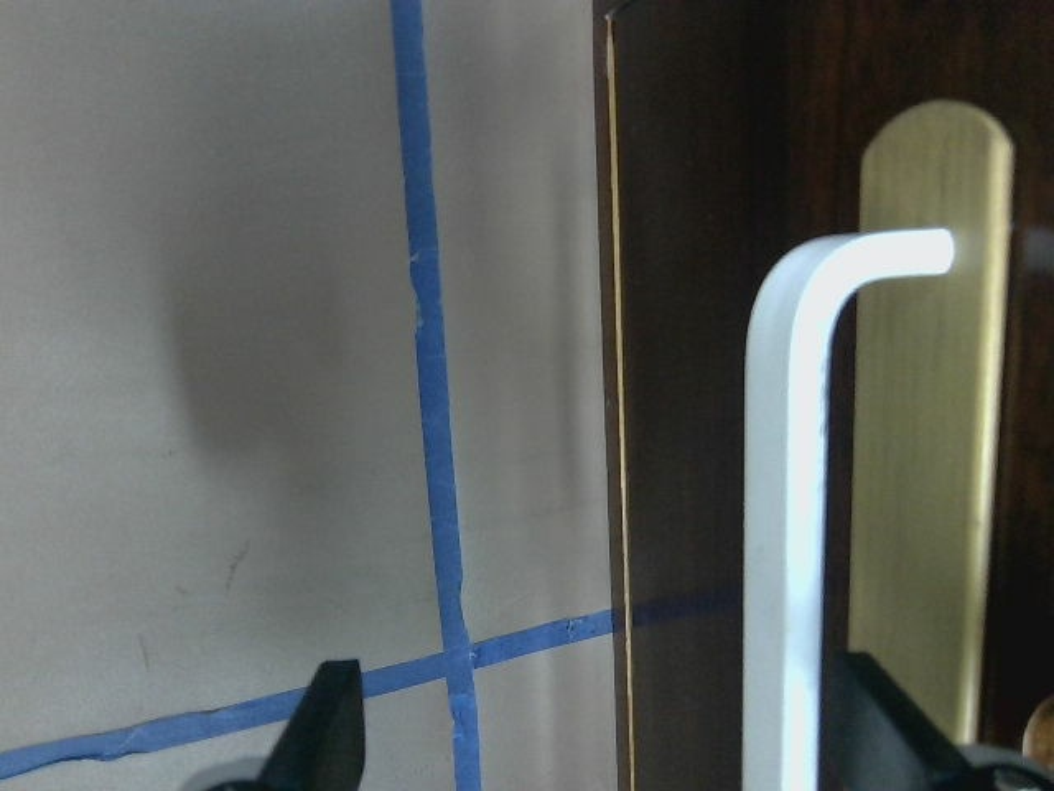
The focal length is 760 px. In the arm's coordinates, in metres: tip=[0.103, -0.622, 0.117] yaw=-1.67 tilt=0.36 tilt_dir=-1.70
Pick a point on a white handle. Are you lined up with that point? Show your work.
White handle: pixel (781, 529)
Going straight down, the gripper lands at: (448, 522)
Gap right in the picture ≈ 0.020 m
Gap up in the picture ≈ 0.038 m
Picture right, in the arm's axes = (cos(yaw), sin(yaw)) = (cos(-1.67), sin(-1.67)) = (-0.099, -0.995)
Picture up, in the arm's axes = (-sin(yaw), cos(yaw)) = (0.995, -0.099)
Move = gap right × picture right + gap up × picture up = 0.020 × (-0.099, -0.995) + 0.038 × (0.995, -0.099) = (0.036, -0.024) m
Goal = tip + move = (0.103, -0.622) + (0.036, -0.024) = (0.139, -0.646) m
Length of the move = √(0.036² + (-0.024)²) = 0.043 m
Lined up (within 0.02 m)? 0.043 ≥ 0.02, so no
